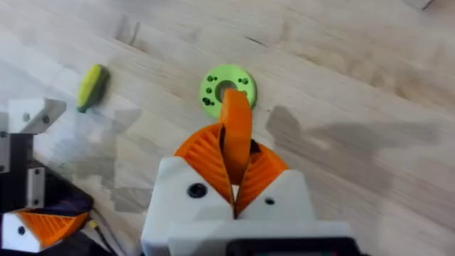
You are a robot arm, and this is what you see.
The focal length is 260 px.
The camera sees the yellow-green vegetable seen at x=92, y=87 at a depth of 46 centimeters.
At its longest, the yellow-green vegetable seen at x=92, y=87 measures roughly 9 centimeters.
